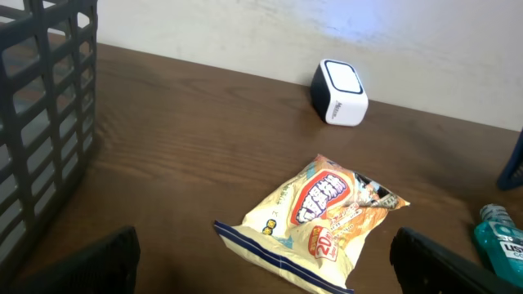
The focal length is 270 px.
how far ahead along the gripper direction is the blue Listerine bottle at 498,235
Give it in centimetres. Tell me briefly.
Close to 18.2 centimetres.
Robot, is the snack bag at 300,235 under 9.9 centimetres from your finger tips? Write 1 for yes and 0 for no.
0
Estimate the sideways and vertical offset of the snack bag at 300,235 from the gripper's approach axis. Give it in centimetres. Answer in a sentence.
It's 3.6 centimetres right and 11.5 centimetres down in the gripper's frame.
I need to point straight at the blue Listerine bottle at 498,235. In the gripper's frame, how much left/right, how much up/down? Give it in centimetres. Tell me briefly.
You'd move 30.1 centimetres right and 17.6 centimetres down.
